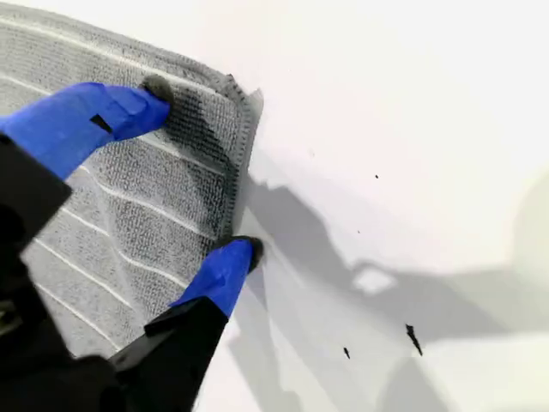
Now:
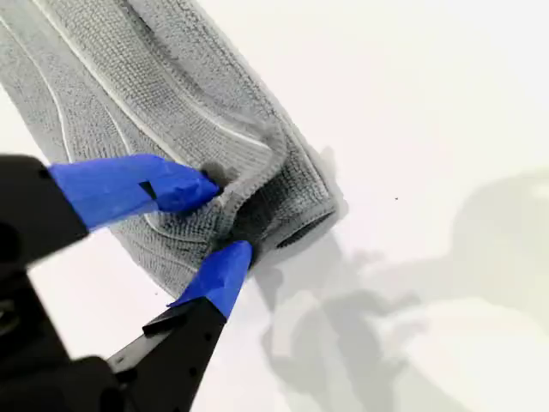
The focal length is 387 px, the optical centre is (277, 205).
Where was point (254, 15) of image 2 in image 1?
out of view
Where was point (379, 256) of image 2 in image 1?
out of view
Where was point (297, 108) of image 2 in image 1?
out of view
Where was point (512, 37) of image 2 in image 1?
out of view
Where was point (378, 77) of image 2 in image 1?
out of view
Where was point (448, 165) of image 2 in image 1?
out of view
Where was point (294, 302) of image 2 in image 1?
out of view
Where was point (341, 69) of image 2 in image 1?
out of view
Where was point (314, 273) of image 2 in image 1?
out of view
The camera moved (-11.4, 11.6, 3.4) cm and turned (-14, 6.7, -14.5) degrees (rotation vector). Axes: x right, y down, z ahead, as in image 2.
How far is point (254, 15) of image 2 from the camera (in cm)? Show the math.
Same point in image 1: out of view, so can't triangulate
Estimated depth ≈ 16.1 cm
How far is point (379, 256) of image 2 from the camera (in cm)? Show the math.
Same point in image 1: out of view, so can't triangulate
Estimated depth ≈ 16.9 cm
